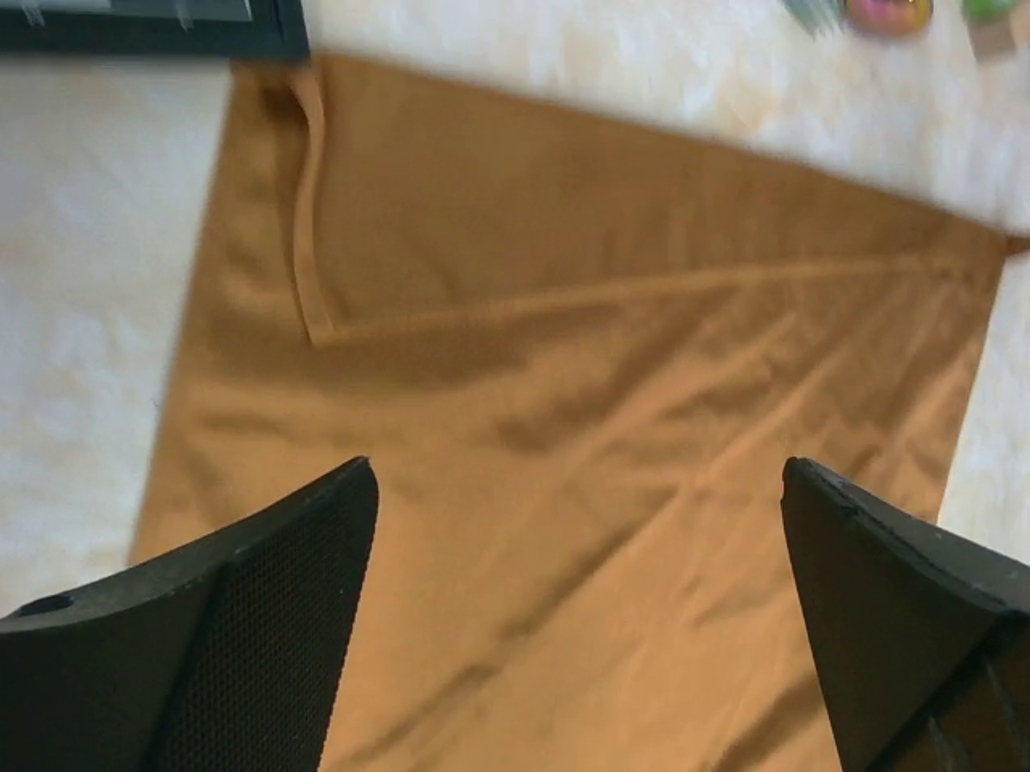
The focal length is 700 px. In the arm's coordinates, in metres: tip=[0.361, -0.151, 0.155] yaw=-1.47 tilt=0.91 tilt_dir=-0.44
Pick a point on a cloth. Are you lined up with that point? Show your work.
Cloth: pixel (541, 301)
Spot straight below the gripper: (378, 398)
Error right in the image ≈ 0.070 m
Error up in the image ≈ 0.036 m
Image right, in the arm's axes = (cos(yaw), sin(yaw)) = (cos(-1.47), sin(-1.47)) = (0.101, -0.995)
Image up, in the arm's axes = (-sin(yaw), cos(yaw)) = (0.995, 0.101)
Move = error right · image right + error up · image up = 0.070 · (0.101, -0.995) + 0.036 · (0.995, 0.101) = (0.043, -0.066) m
Goal = tip + move = (0.361, -0.151) + (0.043, -0.066) = (0.404, -0.217) m
Length of the move = √(0.043² + (-0.066)²) = 0.079 m
Lined up (within 0.02 m)? 0.079 ≥ 0.02, so no
